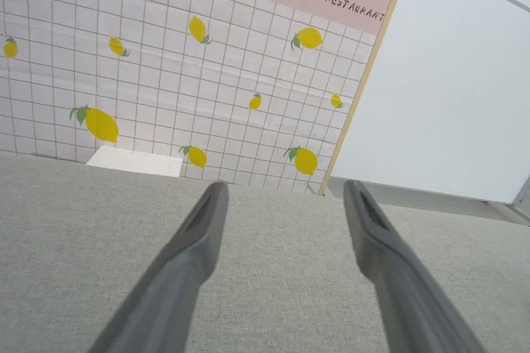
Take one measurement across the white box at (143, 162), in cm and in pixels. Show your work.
Real size ≈ 22.8 cm
Opposite edges: (93, 154), (180, 169)
Apparent size = √((180 - 93)² + (169 - 154)²) = 88 px
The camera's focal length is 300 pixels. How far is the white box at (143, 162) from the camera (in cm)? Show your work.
Depth = focal length × real size / apparent size = 300 × 22.8 / 88 = 77.7 cm
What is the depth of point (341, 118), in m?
0.913
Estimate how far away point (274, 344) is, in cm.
20.1
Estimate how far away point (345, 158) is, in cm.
120.6
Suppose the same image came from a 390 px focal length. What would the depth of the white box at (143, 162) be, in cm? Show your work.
Depth = focal length × real size / apparent size = 390 × 22.8 / 88 = 101.0 cm
